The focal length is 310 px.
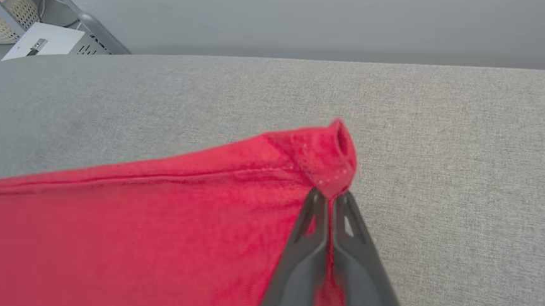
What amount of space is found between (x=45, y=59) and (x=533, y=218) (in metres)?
0.617

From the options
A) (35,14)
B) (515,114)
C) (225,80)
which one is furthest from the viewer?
(35,14)

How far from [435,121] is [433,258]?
113mm

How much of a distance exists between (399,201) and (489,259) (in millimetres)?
68

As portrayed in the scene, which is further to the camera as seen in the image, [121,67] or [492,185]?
[121,67]

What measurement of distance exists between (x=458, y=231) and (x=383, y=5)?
356 mm

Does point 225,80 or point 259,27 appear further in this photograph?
point 259,27

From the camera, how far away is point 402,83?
0.276 metres

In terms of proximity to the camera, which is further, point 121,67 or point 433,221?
point 121,67

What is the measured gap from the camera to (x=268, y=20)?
54.6 centimetres

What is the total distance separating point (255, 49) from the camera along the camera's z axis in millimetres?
626

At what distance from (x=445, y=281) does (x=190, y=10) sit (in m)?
0.601

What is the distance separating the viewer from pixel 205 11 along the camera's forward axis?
23.18 inches

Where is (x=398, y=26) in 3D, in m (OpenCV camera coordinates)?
(0.189, -0.191, 0.449)

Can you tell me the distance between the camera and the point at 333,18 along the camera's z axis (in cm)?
48.6

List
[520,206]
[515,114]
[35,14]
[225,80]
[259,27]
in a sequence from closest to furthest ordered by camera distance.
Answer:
[520,206], [515,114], [225,80], [259,27], [35,14]

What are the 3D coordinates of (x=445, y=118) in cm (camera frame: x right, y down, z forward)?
(14.4, -3.0, 24.1)

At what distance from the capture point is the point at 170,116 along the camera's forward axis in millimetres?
331

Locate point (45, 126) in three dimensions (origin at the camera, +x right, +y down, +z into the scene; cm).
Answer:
(-25.6, -3.0, 38.6)

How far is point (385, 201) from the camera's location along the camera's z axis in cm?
21.9

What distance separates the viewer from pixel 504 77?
25.4cm

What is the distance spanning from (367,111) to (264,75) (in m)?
0.121

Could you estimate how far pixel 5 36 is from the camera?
4.342 ft
